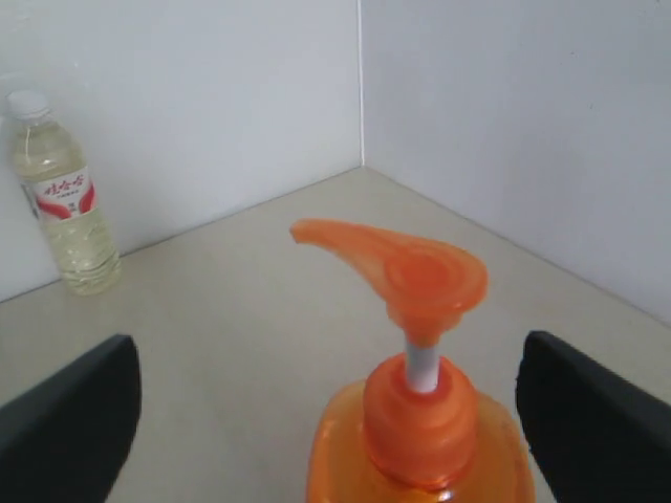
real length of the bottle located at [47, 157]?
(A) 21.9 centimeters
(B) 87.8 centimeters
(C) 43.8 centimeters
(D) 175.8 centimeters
A
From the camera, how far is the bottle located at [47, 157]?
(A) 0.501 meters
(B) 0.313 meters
A
